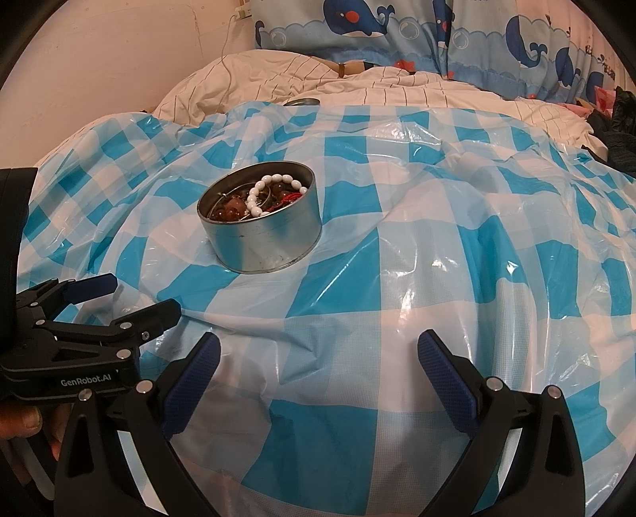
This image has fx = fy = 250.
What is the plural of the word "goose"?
The plural of "goose" is "geese".
What's the camera's distance to the surface at 264,433? Measure in millimeters. No need to be exact.
Somewhere near 101 millimetres.
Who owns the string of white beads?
I can't tell from the photo who owns the beads.
How far off is the striped cream quilt at 357,87 from whoever took this picture? Measure in millimeters. No need to be exact.
Roughly 575 millimetres from the viewpoint.
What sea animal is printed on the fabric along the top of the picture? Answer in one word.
Whale
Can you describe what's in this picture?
A round metal tin holding a string of white beads and other small items sits on a shiny blue and white checked plastic sheet, with black gripper jaws in front and cream bedding and whale-print fabric behind.
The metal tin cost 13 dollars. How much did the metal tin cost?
The metal tin cost 13 dollars.
